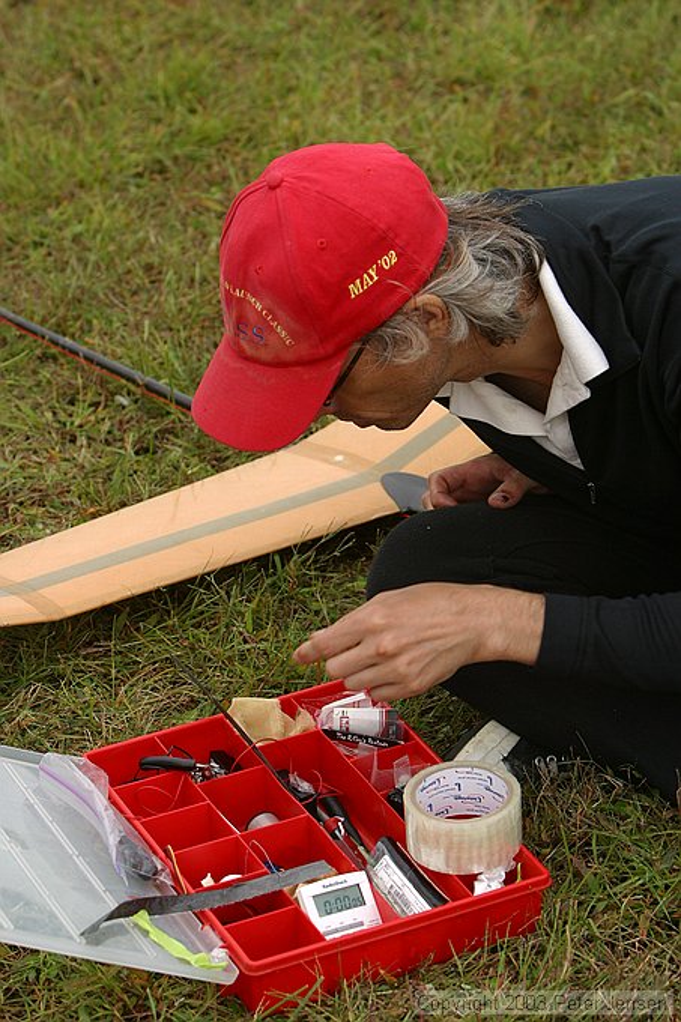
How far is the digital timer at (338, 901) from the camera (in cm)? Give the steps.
Edges: (299, 908), (371, 886)
Physical span across the view ~ 11.6 cm
Span in the image = sqrt((371 - 299)**2 + (908 - 886)**2) = 75 px
Focal length ~ 2720 px
Distance from the camera = focal length * physical span / span in the image = 2720 * 11.6 / 75 = 420.7 cm
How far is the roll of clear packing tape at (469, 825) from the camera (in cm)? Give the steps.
Edges: (404, 820), (522, 820)
Physical span across the view ~ 18.8 cm
Span in the image = 522 - 404 = 118 px
Distance from the camera = focal length * physical span / span in the image = 2720 * 18.8 / 118 = 433.4 cm
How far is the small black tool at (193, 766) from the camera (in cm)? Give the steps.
Edges: (141, 769), (236, 767)
Physical span across the view ~ 16.7 cm
Span in the image = sqrt((236 - 141)**2 + (769 - 767)**2) = 95 px
Distance from the camera = focal length * physical span / span in the image = 2720 * 16.7 / 95 = 478.1 cm
